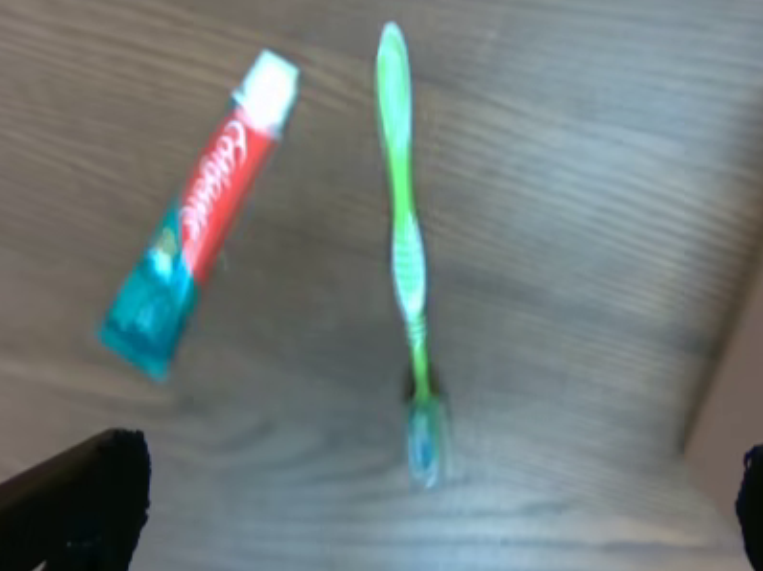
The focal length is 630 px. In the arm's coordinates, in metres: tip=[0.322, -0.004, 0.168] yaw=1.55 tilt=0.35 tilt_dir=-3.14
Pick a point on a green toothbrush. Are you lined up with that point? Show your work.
Green toothbrush: pixel (428, 416)
Going straight down, the gripper lands at: (441, 282)
Offset right in the picture ≈ -0.005 m
Offset up in the picture ≈ -0.054 m
Picture right, in the arm's axes = (cos(yaw), sin(yaw)) = (cos(1.55), sin(1.55)) = (0.021, 1.000)
Picture up, in the arm's axes = (-sin(yaw), cos(yaw)) = (-1.000, 0.021)
Move = offset right · picture right + offset up · picture up = -0.005 · (0.021, 1.000) + (-0.054) · (-1.000, 0.021) = (0.054, -0.006) m
Target = tip + move = (0.322, -0.004) + (0.054, -0.006) = (0.376, -0.010) m
Distance to move = √(0.054² + (-0.006)²) = 0.054 m
Lined up (within 0.02 m)? 0.054 ≥ 0.02, so no
